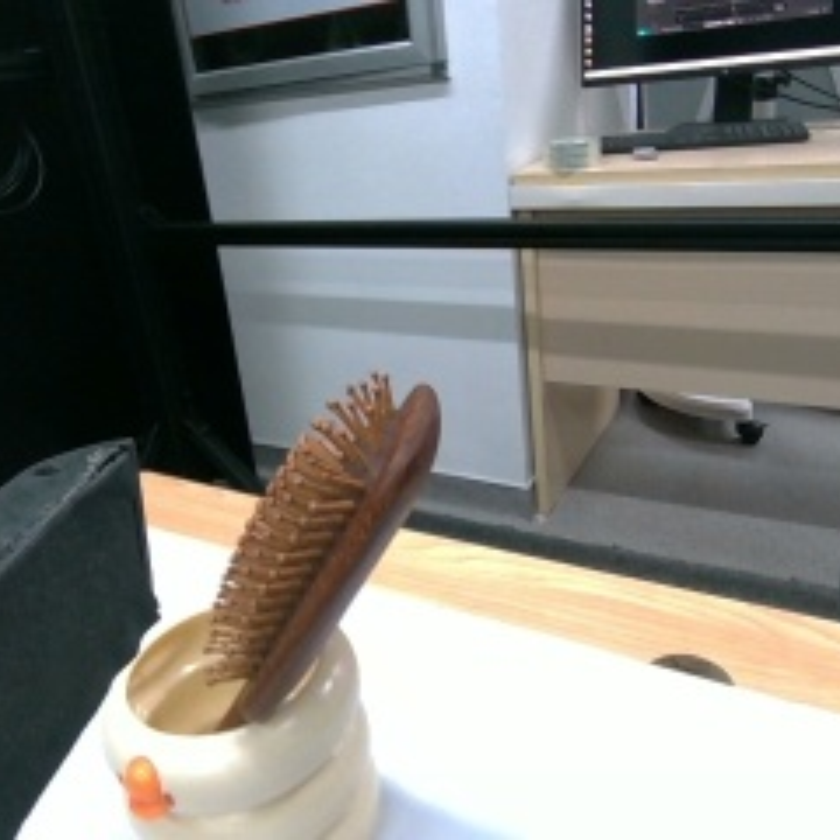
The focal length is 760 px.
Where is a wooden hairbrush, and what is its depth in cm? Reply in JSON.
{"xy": [334, 505], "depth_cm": 23.3}
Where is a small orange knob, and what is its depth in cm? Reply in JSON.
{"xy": [148, 799], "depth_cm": 26.4}
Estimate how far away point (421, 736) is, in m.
0.386
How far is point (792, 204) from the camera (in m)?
1.139
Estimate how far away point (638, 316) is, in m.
1.416
